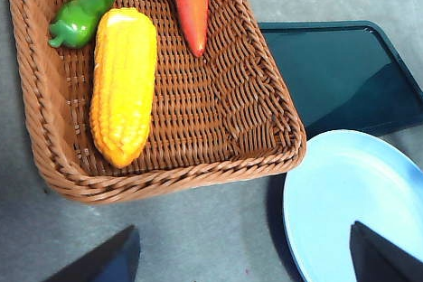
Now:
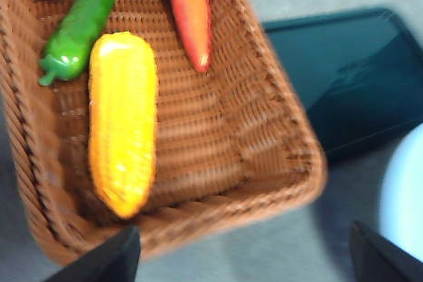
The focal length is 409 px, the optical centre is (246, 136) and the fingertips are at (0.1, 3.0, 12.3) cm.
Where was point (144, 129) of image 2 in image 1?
[145, 91]
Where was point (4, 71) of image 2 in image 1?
[21, 25]
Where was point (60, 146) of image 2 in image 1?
[63, 105]
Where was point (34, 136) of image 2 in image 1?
[44, 82]
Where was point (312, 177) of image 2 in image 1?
[296, 150]
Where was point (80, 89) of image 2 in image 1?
[85, 59]
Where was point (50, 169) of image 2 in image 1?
[55, 116]
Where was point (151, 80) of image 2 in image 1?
[153, 51]
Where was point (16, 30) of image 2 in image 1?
out of view
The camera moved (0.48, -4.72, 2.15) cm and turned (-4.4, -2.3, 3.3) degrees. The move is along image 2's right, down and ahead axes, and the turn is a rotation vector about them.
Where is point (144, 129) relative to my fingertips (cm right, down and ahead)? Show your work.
Same point in image 1: (145, 91)
Lens distortion: small
Without the rotation = (145, 91) rotated by (4.4, 2.3, -3.3) degrees = (158, 65)
Parallax in y = 65 - 129 = -64 px
Pixels from centre = 65 - 136 = -71 px
Depth = (focal length * move down - pixels from centre * move ahead) / parallax = (409 * (-4.72) - (-71) * 2.15) / (-64) = (-1930.48 - (-152.65)) / (-64) = -1777.83 / (-64) = 27.8 cm
Right of the camera = (x - centre x) * depth / focal length = (144 - 246) * 27.8 / 409 = -6.9 cm
Down from the camera = (y - centre y) * depth / focal length = (129 - 136) * 27.8 / 409 = -0.5 cm
From the fingertips = (right, down, depth) - fingertips = (-6.9, -0.5, 27.8) - (0.1, 3.0, 12.3) = (-7.0, -3.5, 15.5) cm
Would the fingertips close on that exact spot? no
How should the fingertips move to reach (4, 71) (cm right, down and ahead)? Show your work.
Same point in image 1: (21, 25)
Lens distortion: small
Without the rotation = (21, 25) rotated by (4.4, 2.3, -3.3) degrees = (30, 6)
Parallax in y = 6 - 71 = -65 px
Pixels from centre = 6 - 136 = -130 px
Depth = (focal length * move down - pixels from centre * move ahead) / parallax = (409 * (-4.72) - (-130) * 2.15) / (-65) = (-1930.48 - (-279.5)) / (-65) = -1650.98 / (-65) = 25.4 cm
Right of the camera = (x - centre x) * depth / focal length = (4 - 246) * 25.4 / 409 = -15.0 cm
Down from the camera = (y - centre y) * depth / focal length = (71 - 136) * 25.4 / 409 = -4.0 cm
From the fingertips = (right, down, depth) - fingertips = (-15.0, -4.0, 25.4) - (0.1, 3.0, 12.3) = (-15.1, -7.0, 13.1) cm
Would the fingertips close on that exact spot? no
